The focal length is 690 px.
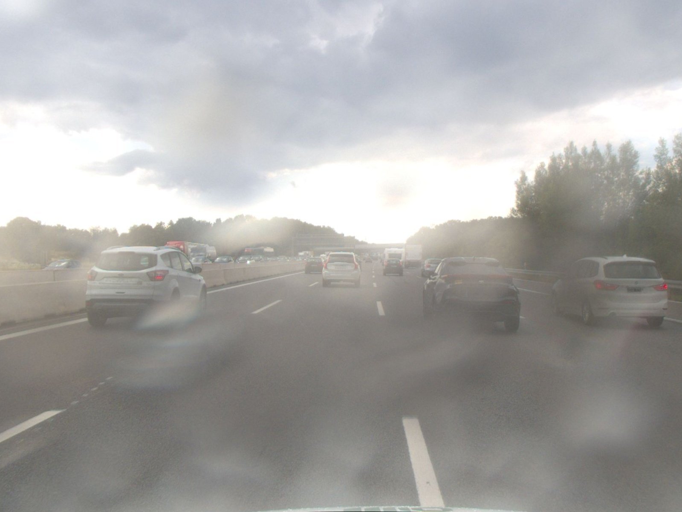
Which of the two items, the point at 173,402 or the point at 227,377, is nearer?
the point at 173,402

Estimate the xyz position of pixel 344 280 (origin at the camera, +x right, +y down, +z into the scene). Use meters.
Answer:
(0.15, 1.15, 33.82)

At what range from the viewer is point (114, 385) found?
8.38 meters

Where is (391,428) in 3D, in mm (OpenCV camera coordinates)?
(467, 1499, 6280)

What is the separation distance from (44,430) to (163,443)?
3.98ft

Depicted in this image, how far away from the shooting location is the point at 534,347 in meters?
12.2

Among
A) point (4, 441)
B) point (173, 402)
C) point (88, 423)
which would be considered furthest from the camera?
point (173, 402)

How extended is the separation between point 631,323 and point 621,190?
38106mm

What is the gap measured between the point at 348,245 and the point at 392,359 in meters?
23.5

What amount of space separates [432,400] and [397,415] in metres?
1.10

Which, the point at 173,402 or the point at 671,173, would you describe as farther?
the point at 671,173

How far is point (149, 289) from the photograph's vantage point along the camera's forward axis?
13.2 metres

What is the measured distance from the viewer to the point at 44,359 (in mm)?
10545

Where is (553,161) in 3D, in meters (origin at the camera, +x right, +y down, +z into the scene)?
(16.58, -7.06, 53.24)

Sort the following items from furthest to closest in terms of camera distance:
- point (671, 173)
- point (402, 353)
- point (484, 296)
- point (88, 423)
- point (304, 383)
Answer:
point (671, 173), point (484, 296), point (402, 353), point (304, 383), point (88, 423)

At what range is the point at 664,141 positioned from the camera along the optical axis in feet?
119

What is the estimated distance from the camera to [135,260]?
13.1 meters

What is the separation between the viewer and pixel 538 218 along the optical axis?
60.7m

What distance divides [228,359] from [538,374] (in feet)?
14.9

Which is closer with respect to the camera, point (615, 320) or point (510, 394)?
point (510, 394)

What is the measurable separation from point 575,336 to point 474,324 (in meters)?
2.30

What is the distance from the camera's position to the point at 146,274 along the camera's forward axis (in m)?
13.3

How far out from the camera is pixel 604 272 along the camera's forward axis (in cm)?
1508
